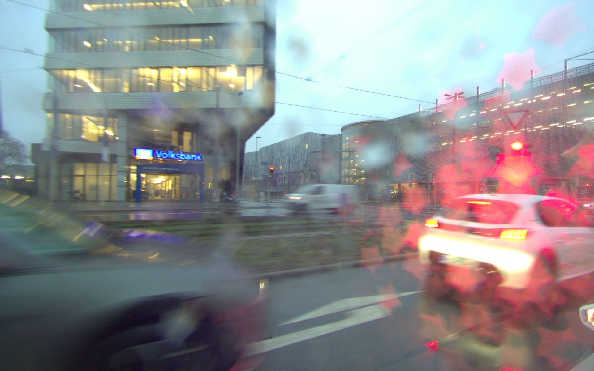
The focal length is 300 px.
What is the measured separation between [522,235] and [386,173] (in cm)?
4272

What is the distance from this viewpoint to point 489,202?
182 inches

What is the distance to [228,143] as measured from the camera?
35.4 m

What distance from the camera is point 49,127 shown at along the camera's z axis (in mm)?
17845

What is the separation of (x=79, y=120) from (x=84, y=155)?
338 centimetres

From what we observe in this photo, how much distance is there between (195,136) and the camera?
33.9 m

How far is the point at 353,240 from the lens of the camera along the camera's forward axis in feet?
26.4

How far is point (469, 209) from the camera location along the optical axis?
4.63 meters

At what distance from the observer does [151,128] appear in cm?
3131

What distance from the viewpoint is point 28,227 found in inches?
101

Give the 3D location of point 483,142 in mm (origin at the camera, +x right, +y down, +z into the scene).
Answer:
(7205, -1719, 11897)

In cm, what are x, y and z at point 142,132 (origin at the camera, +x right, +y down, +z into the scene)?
(-1787, -607, 3460)

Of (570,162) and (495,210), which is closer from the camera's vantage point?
(495,210)

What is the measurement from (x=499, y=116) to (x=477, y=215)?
30.1 feet

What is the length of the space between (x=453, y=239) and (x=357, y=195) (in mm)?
16223

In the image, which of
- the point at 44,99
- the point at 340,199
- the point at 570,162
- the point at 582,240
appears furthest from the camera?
the point at 570,162

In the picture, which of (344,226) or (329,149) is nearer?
(344,226)

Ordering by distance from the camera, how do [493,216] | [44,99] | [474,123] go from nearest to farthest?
[493,216], [474,123], [44,99]

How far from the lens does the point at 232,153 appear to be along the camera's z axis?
117 feet

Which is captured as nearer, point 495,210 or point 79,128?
point 495,210

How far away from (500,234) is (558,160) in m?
68.3

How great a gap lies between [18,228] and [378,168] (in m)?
36.7

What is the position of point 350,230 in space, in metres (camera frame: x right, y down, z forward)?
(1.66, 1.33, 9.81)
